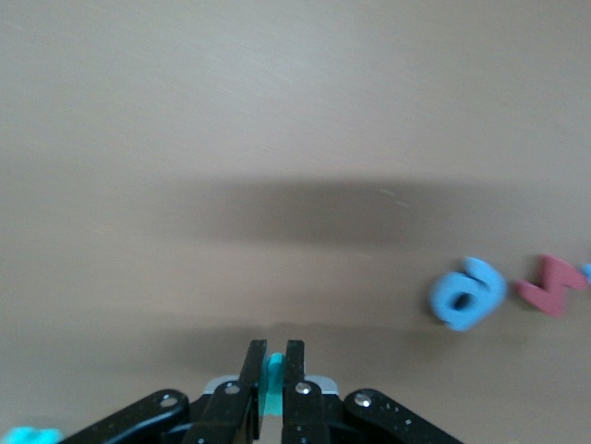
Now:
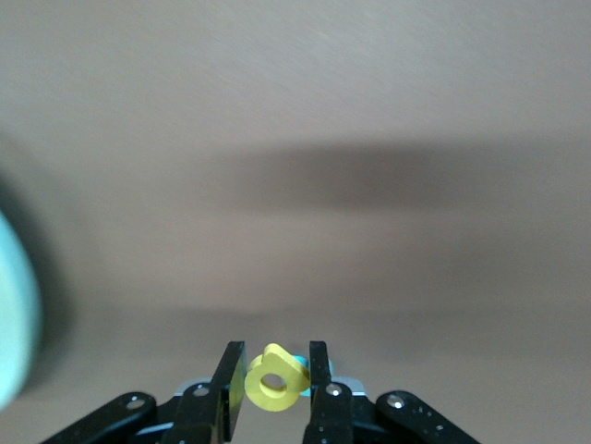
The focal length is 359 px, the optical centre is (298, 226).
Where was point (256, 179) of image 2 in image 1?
out of view
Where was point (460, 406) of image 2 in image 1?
out of view
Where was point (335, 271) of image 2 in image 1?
[58, 349]
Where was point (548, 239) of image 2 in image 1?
[233, 339]
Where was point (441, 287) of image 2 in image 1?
[151, 372]
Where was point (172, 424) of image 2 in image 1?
on the gripper
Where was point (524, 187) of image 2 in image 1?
[210, 294]
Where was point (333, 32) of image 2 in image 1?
[47, 148]
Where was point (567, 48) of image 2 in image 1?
[229, 191]
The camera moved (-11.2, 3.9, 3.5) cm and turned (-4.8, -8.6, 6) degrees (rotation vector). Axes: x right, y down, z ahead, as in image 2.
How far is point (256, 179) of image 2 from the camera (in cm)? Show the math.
Same point in image 1: out of view, so can't triangulate
Estimated depth ≈ 17.1 cm
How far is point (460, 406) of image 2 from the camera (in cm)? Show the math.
Same point in image 1: out of view, so can't triangulate
Estimated depth ≈ 19.4 cm
